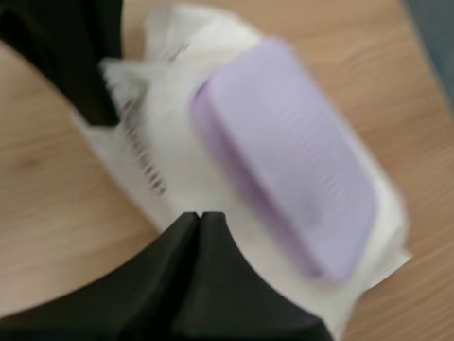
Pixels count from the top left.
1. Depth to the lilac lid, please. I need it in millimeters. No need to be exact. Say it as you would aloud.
one hundred eighty millimetres
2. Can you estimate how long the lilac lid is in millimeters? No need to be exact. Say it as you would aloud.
one hundred eighteen millimetres
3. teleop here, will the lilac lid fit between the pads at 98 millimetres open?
yes
